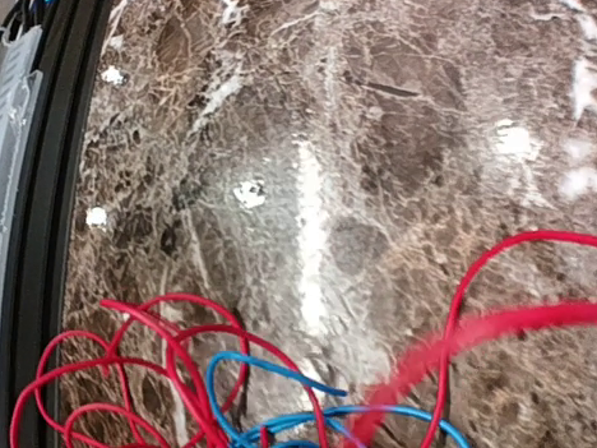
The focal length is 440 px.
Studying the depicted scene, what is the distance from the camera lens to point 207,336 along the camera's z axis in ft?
0.434

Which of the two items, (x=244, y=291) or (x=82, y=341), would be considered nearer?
(x=244, y=291)

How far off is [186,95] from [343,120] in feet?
0.229

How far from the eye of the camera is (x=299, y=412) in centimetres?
11.3

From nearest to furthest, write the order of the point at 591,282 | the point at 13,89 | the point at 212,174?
the point at 591,282 < the point at 212,174 < the point at 13,89

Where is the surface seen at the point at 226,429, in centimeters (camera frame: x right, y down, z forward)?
(-2.0, 6.0, 11.7)

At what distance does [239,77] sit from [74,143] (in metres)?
0.096

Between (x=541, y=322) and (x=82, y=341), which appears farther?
(x=82, y=341)

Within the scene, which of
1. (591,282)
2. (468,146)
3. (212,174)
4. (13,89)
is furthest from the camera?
(13,89)

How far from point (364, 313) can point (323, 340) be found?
0.53 inches

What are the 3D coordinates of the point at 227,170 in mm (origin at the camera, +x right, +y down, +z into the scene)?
(-24, -18, 146)

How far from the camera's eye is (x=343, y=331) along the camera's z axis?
0.115m

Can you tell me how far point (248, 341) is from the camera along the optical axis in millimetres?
126

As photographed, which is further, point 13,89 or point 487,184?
point 13,89

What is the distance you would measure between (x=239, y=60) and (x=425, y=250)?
0.100 meters

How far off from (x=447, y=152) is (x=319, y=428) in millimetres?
81

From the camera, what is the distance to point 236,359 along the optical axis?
12.4 cm

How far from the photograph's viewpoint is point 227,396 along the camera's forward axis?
0.124 metres

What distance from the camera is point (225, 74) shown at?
159mm

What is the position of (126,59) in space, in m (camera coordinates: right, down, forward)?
(-0.082, -0.082, 0.193)

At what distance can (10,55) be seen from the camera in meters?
0.266

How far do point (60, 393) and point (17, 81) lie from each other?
0.700 ft

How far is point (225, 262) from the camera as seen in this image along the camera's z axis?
137 millimetres
